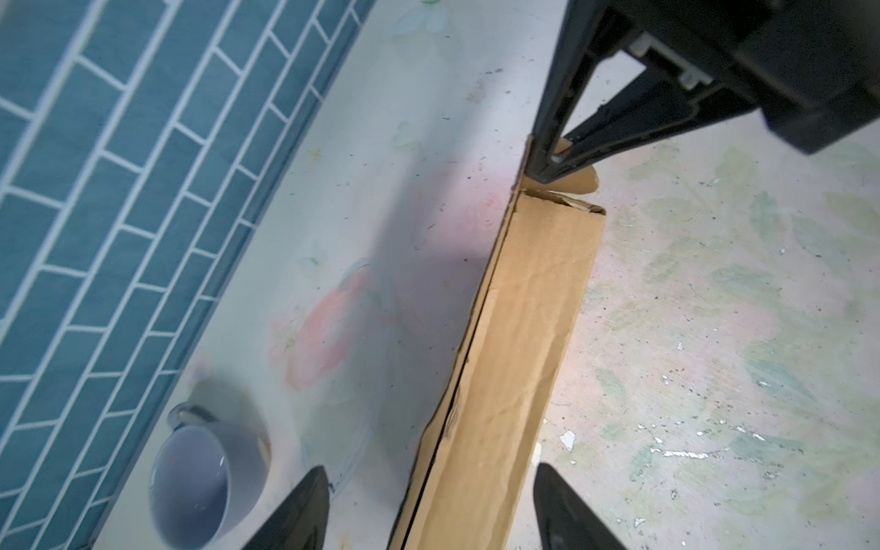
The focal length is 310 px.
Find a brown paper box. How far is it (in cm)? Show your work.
Location: (481, 432)
Edge pixels: (459, 348), (554, 378)
Size in the image = sqrt((554 - 459)**2 + (378 - 348)**2) = 100 px
Real size ~ 5.5 cm
Distance = focal length * real size / size in the image = 310 * 5.5 / 100 = 17.1 cm
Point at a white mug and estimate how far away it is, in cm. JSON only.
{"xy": [209, 466], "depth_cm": 40.4}
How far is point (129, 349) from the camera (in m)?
0.397
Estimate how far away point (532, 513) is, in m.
0.294
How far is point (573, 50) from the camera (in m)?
0.090
